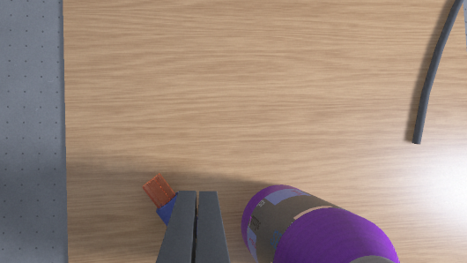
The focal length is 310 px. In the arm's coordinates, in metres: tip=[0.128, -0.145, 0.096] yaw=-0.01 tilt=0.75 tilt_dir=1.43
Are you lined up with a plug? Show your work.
Plug: at (161, 197)
Going straight down, the gripper lands at: (189, 177)
Offset right in the image ≈ -0.015 m
Offset up in the image ≈ -0.009 m
Image right, in the arm's axes = (cos(yaw), sin(yaw)) = (cos(-0.01), sin(-0.01)) = (1.000, -0.010)
Image up, in the arm's axes = (-sin(yaw), cos(yaw)) = (0.010, 1.000)
Move = offset right · image right + offset up · image up = -0.015 · (1.000, -0.010) + (-0.009) · (0.010, 1.000) = (-0.015, -0.009) m
Target = tip + move = (0.128, -0.145) + (-0.015, -0.009) = (0.113, -0.154) m
Distance to move = √((-0.015)² + (-0.009)²) = 0.017 m
Lined up (within 0.02 m)? 0.017 < 0.02, so yes
